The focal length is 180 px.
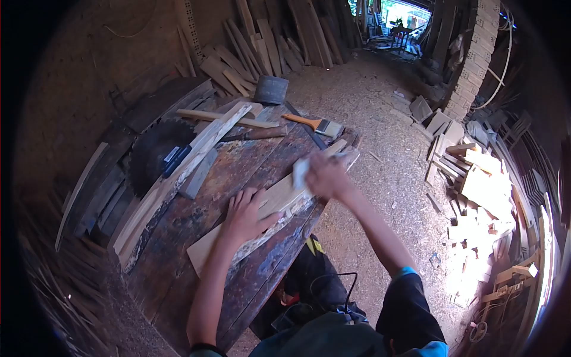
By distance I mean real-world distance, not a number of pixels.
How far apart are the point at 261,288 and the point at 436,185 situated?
1599 millimetres

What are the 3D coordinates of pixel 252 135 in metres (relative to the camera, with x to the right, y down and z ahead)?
(-0.119, -0.138, 0.515)

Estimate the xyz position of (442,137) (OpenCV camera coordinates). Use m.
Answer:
(1.504, -0.452, 1.352)

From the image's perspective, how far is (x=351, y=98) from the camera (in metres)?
1.871

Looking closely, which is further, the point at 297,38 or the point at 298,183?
the point at 297,38

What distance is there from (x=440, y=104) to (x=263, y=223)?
6.941 ft

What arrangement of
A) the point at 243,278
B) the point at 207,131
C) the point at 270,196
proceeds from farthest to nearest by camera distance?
the point at 207,131, the point at 270,196, the point at 243,278

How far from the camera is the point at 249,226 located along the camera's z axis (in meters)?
0.332

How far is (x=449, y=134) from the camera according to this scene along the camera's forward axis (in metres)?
1.311

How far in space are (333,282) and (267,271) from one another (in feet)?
0.818

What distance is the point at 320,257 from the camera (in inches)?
20.83

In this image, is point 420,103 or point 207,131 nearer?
point 207,131

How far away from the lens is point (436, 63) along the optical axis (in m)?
1.863

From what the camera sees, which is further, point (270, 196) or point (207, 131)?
point (207, 131)

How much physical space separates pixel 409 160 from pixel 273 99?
4.498 feet

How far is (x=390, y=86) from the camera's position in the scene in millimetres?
2124

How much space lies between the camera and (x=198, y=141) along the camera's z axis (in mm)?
431

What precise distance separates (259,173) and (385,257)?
35.3cm

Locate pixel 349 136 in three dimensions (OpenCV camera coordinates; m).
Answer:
(0.169, -0.139, 0.529)

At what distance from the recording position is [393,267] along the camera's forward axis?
0.275 meters

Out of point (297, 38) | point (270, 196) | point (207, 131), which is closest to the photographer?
point (270, 196)

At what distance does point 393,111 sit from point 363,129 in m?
0.630

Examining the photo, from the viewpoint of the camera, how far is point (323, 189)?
1.232 ft
